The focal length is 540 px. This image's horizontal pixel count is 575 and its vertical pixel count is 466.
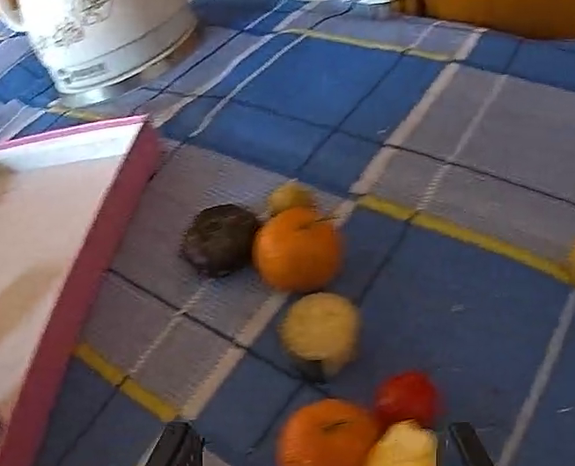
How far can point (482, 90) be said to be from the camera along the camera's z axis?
0.353 metres

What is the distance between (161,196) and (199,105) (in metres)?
0.098

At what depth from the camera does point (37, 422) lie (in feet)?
0.781

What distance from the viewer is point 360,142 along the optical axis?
339 millimetres

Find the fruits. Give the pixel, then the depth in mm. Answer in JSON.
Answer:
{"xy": [354, 449], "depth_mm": 181}

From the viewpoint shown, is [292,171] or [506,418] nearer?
[506,418]

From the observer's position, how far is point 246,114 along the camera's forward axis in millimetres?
384

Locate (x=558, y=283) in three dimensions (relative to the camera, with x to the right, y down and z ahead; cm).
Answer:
(13.3, 2.3, 24.2)

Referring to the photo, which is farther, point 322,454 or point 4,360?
point 4,360

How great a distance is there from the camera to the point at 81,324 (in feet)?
0.925

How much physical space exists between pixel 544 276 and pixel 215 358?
168 millimetres

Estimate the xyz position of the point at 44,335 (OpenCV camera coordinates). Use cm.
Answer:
(-12.2, 4.9, 24.9)

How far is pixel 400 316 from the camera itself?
0.826ft

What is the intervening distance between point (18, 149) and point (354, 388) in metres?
0.334

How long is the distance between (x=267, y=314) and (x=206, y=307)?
0.034 m

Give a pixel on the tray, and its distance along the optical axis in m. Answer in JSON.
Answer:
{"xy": [67, 292], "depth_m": 0.270}

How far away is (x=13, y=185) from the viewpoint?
0.404m

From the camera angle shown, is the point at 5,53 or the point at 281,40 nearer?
the point at 281,40

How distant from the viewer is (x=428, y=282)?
26.0 cm
